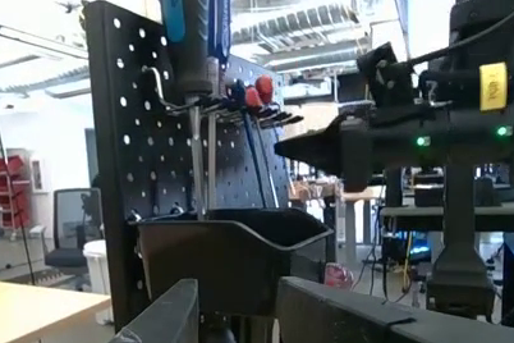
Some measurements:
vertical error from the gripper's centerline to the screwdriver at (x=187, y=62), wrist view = up 2.6 inches
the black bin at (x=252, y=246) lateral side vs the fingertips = right
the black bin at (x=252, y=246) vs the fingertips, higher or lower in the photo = higher
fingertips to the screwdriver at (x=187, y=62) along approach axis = 8.7 inches
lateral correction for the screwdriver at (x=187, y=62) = left
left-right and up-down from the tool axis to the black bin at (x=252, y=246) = right 0.6 inches / down 1.2 inches
